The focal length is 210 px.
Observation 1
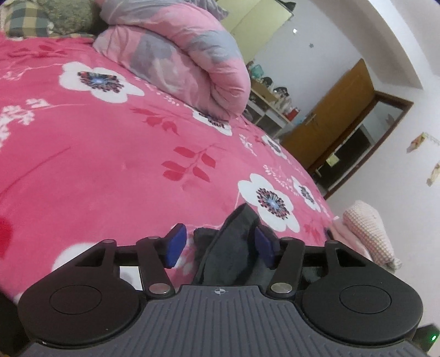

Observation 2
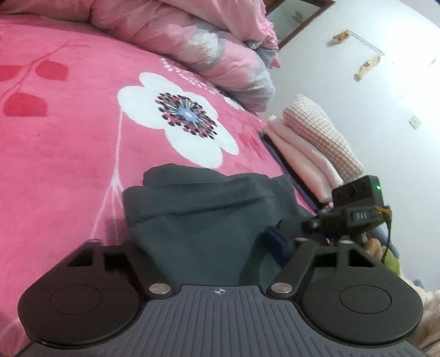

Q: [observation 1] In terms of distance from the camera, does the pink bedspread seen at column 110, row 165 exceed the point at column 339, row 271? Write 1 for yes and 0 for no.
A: 1
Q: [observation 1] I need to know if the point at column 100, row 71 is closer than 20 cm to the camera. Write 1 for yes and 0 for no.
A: 0
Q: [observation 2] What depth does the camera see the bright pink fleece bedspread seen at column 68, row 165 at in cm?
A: 11.3
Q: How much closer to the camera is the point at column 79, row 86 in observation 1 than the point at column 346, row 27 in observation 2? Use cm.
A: 85.7
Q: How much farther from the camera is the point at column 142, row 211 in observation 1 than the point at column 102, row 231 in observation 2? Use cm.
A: 14.9
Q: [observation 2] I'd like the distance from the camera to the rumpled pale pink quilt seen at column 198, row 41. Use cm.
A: 44.0
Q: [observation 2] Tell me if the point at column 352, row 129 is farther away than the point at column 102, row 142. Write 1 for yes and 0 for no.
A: 1
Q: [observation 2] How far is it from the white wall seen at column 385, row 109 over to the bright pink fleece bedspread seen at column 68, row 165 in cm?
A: 170.3
